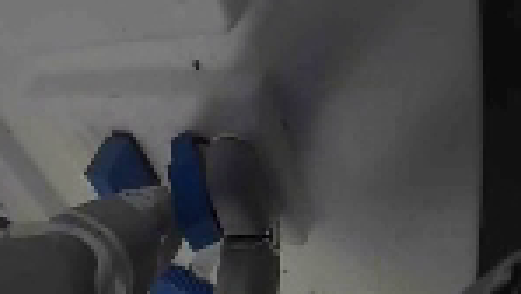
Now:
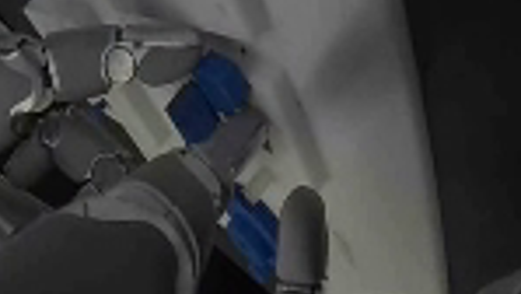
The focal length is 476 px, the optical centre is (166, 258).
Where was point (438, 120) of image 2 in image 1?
[496, 92]
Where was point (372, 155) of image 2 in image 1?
[394, 167]
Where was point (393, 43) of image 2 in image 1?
out of view
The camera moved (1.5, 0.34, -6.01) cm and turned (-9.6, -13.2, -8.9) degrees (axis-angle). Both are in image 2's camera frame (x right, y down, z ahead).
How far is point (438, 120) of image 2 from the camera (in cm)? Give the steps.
In image 1: (496, 92)
Lens distortion: too large to triangulate
Depth by eye ≈ 12.3 cm
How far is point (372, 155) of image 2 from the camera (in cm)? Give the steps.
In image 1: (394, 167)
Lens distortion: too large to triangulate
Depth by eye ≈ 15.2 cm
